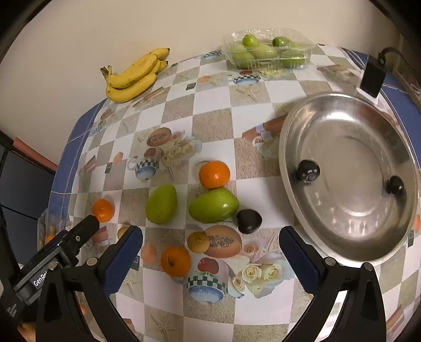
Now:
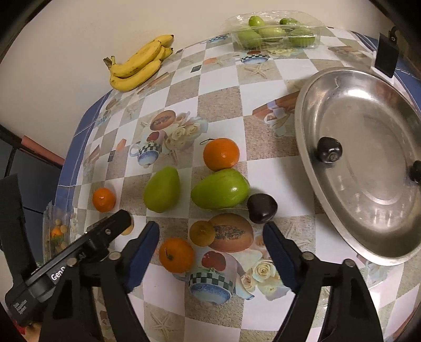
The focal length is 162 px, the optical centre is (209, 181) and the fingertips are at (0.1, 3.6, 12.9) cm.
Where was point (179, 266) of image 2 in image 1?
[179, 271]
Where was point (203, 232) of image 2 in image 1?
[199, 241]
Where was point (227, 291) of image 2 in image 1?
[221, 291]
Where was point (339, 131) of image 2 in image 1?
[319, 152]
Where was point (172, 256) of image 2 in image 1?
[173, 263]
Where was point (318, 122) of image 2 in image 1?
[300, 145]
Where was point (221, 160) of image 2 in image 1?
[215, 181]
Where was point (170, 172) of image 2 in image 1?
[169, 189]
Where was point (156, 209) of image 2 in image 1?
[157, 221]
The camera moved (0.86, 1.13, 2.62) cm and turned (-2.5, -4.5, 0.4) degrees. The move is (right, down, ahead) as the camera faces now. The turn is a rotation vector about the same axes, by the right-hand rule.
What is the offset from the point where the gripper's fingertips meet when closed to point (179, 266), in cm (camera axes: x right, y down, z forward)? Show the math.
Match in image 1: (179, 271)
Lens distortion: noticeable, but triangulation still works here
With the camera's turn undone = (179, 271) rotated by (2.5, 4.5, -0.4) degrees = (193, 261)
Shift in x = 193 - 179 = 14 px
Pixels from centre = 193 - 209 = -16 px
Depth = (focal length * move right - pixels from centre * move ahead) / shift = (162 * 0.86 - (-16) * 2.62) / 14 = (139.32 - (-41.92)) / 14 = 181.24 / 14 = 12.9 cm
Right of the camera: about -2.7 cm
Down from the camera: about 7.6 cm
From the fingertips = (right, down, depth) - fingertips = (-2.7, 7.6, 12.9) - (0.1, 3.6, 12.9) = (-2.8, 4.0, 0.0) cm
Between the fingers? no
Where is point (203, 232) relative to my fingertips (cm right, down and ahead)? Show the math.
Match in image 1: (199, 241)
Lens distortion: small
With the camera's turn undone = (199, 241) rotated by (2.5, 4.5, -0.4) degrees = (212, 233)
Shift in x = 212 - 203 = 9 px, too small to triangulate
Depth by eye: about 14.3 cm
Right of the camera: about -0.6 cm
Down from the camera: about 4.7 cm
From the fingertips = (right, down, depth) - fingertips = (-0.6, 4.7, 14.3) - (0.1, 3.6, 12.9) = (-0.7, 1.1, 1.4) cm
Between the fingers? maybe
